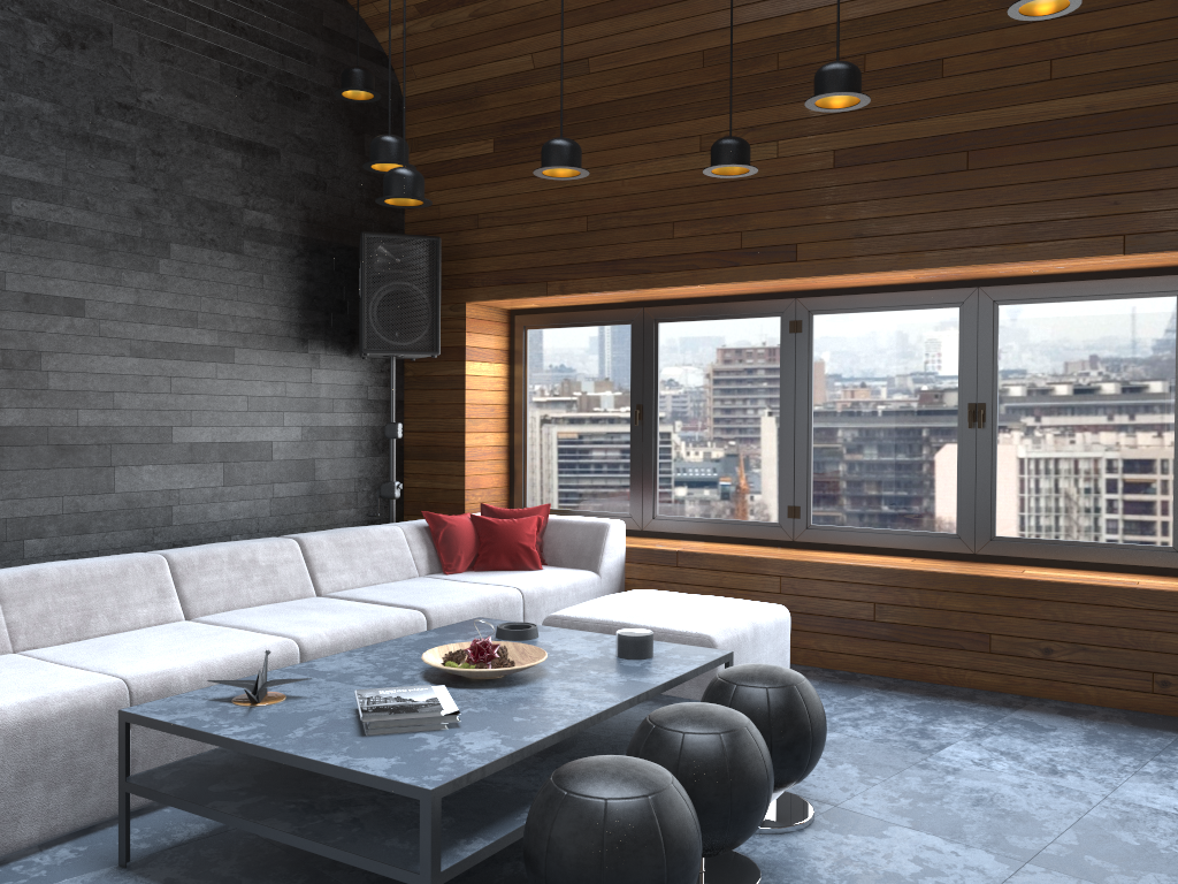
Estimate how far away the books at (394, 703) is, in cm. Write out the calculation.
Edges: (358, 708), (442, 702)
True span ≈ 22.5 cm
Span in pixels = √((442 - 358)² + (708 - 702)²) = 84 px
Focal length ≈ 1020 px
Depth = focal length · true span / span in pixels = 1020 · 22.5 / 84 = 273.2 cm
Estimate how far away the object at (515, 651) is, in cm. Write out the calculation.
Edges: (422, 660), (547, 657)
True span ≈ 39.5 cm
Span in pixels = √((547 - 422)² + (660 - 657)²) = 125 px
Depth = focal length · true span / span in pixels = 1020 · 39.5 / 125 = 322.3 cm
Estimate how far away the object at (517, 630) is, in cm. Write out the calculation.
Edges: (495, 631), (538, 631)
True span ≈ 15.8 cm
Span in pixels = 538 - 495 = 43 px
Depth = focal length · true span / span in pixels = 1020 · 15.8 / 43 = 374.8 cm
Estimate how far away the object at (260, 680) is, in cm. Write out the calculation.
Edges: (209, 682), (309, 678)
True span ≈ 28.4 cm
Span in pixels = √((309 - 209)² + (682 - 678)²) = 100 px
Depth = focal length · true span / span in pixels = 1020 · 28.4 / 100 = 289.7 cm
